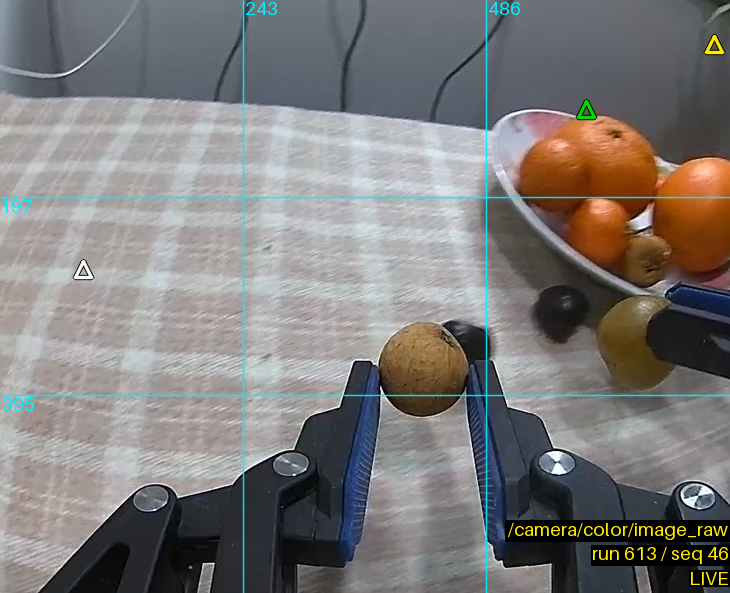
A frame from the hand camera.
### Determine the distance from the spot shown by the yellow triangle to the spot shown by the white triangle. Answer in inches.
27.9 inches or so.

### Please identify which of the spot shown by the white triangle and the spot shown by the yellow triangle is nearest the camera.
Should be the spot shown by the white triangle.

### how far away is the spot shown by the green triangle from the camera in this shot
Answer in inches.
Roughly 20.0 inches from the viewpoint.

